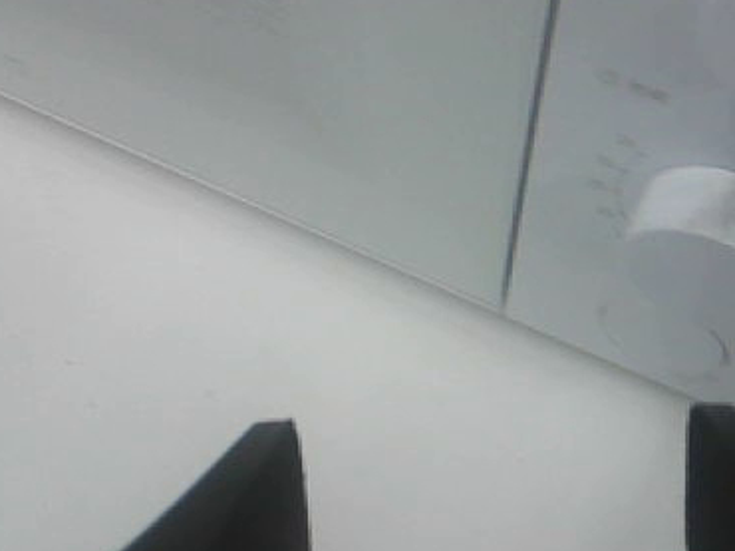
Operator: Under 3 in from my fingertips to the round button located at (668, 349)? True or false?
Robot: False
